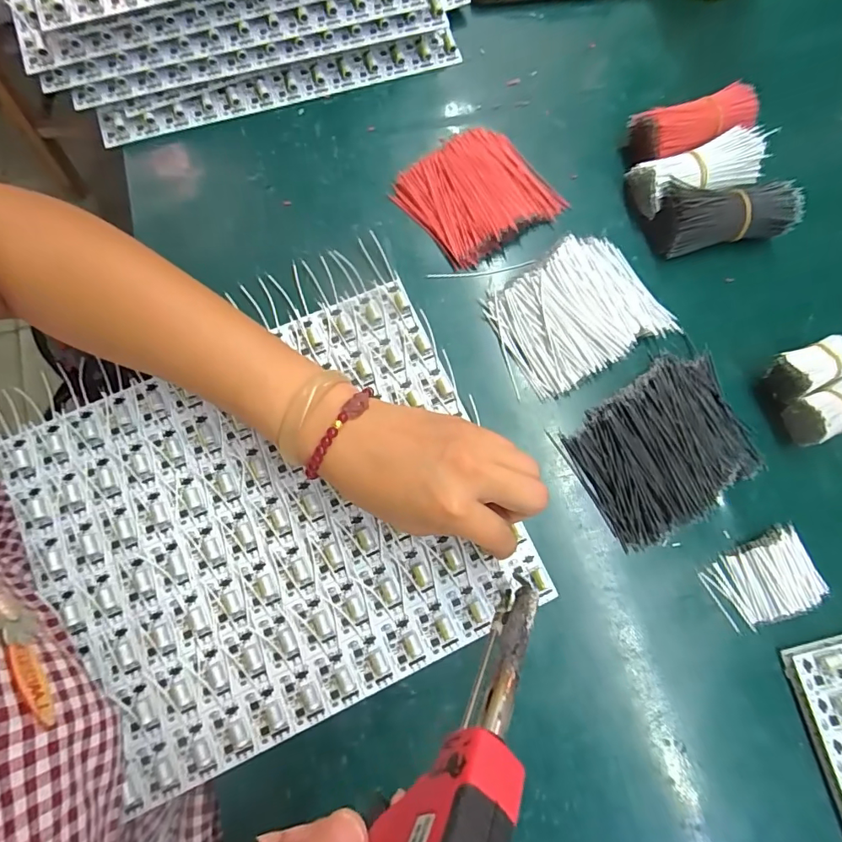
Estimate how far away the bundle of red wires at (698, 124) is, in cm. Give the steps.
Opposite edges: (622, 146), (759, 102)
Actual size: about 11.0 cm
Size in pixels = sqrt((759 - 622)^2 + (146 - 102)^2) = 144 px
Focal length: about 480 px
Distance from the camera = focal length * actual size / size in pixels = 480 * 11.0 / 144 = 36.7 cm
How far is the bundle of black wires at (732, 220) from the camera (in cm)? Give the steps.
Opposite edges: (641, 227), (803, 194)
Actual size: about 12.0 cm
Size in pixels = sqrt((803 - 641)^2 + (227 - 194)^2) = 165 px
Distance from the camera = focal length * actual size / size in pixels = 480 * 12.0 / 165 = 34.9 cm
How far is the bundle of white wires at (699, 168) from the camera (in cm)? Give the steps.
Opposite edges: (626, 184), (774, 132)
Actual size: about 11.6 cm
Size in pixels = sqrt((774 - 626)^2 + (184 - 132)^2) = 157 px
Distance from the camera = focal length * actual size / size in pixels = 480 * 11.6 / 157 = 35.5 cm
